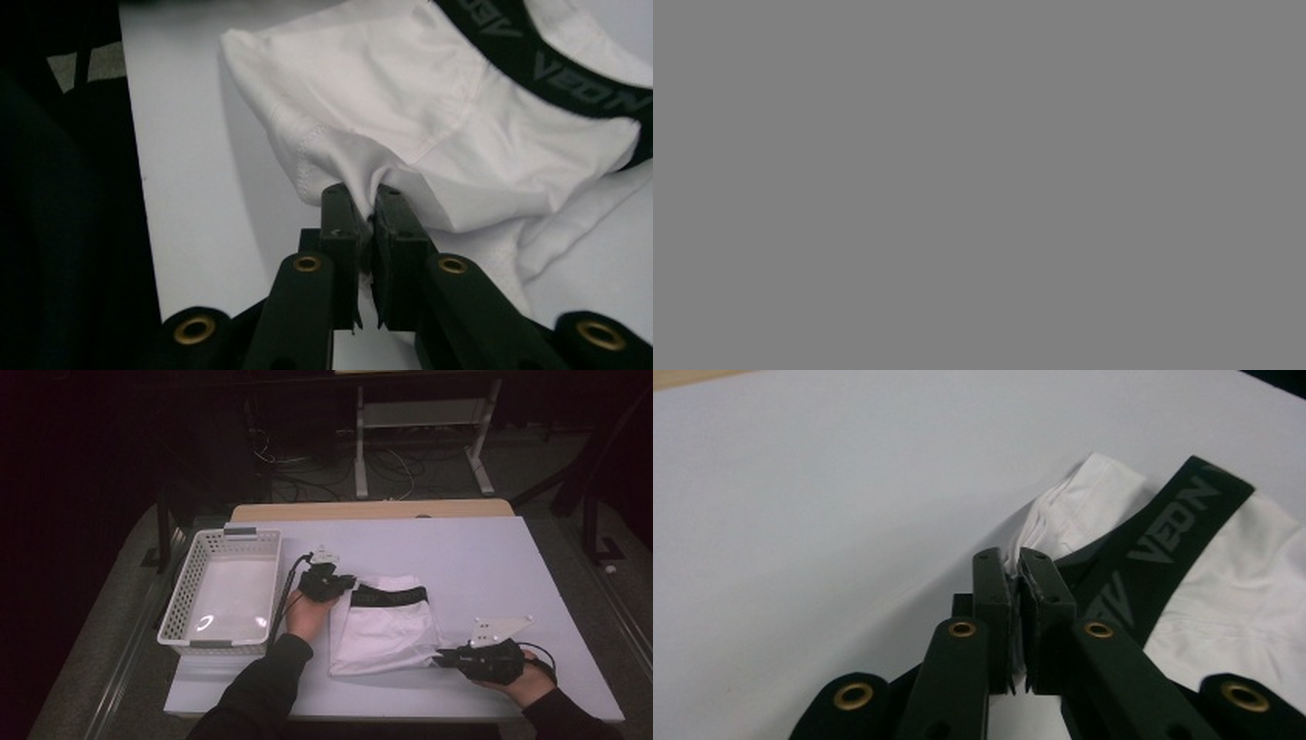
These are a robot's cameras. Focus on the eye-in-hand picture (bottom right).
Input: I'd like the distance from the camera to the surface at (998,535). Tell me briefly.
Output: 17.6cm.
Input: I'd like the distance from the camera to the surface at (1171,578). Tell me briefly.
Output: 16.1cm.
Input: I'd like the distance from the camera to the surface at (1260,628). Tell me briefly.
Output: 15.9cm.
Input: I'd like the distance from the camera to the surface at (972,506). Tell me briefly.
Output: 18.7cm.
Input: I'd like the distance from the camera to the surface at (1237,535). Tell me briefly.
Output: 18.4cm.
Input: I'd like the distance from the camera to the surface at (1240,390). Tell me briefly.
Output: 34.9cm.
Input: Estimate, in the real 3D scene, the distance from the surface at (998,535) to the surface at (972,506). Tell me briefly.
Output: My estimate is 2.4cm.
